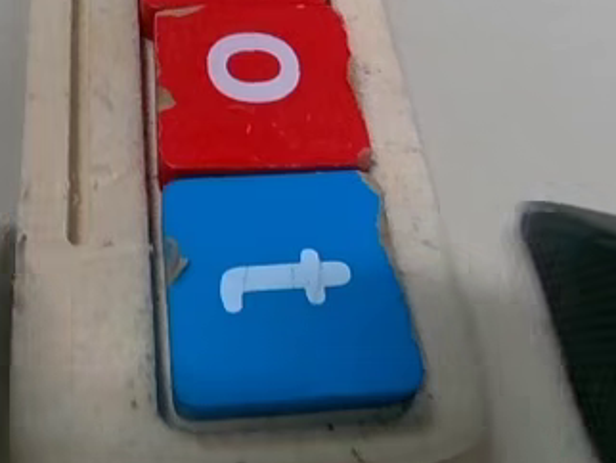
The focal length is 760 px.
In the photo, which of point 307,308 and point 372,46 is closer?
point 307,308

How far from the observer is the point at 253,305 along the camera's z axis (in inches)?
3.44

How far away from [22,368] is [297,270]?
3.4 centimetres

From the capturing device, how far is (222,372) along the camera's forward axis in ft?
0.273

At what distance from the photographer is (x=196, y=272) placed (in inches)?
3.46

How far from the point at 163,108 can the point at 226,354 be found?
0.034 m

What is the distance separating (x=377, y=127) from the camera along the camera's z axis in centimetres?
11.2

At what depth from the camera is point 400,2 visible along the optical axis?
0.133 meters

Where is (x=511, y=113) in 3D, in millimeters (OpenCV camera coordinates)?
(32, -19, 125)

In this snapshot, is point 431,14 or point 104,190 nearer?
point 104,190

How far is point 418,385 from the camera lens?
0.087 meters

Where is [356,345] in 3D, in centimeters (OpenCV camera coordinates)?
(0.5, 1.2, 8.7)

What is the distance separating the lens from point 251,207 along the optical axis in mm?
93

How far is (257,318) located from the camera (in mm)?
87

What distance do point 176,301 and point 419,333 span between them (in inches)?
1.21

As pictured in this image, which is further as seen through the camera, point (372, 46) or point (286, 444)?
point (372, 46)

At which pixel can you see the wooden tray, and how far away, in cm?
[62,264], 9.3 cm
